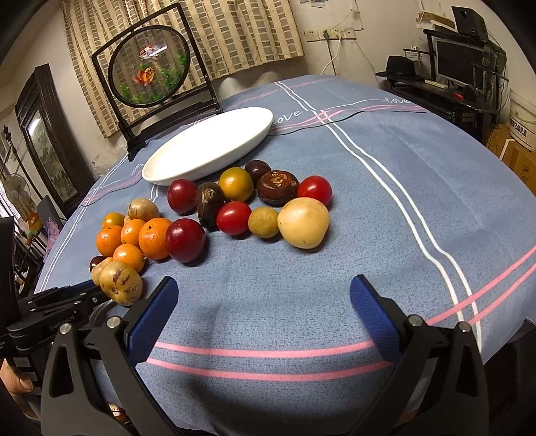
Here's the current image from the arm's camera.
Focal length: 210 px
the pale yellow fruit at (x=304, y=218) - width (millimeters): 36
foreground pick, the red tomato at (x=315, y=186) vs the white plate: red tomato
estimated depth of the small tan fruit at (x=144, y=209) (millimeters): 217
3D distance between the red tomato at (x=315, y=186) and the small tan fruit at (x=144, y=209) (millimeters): 193
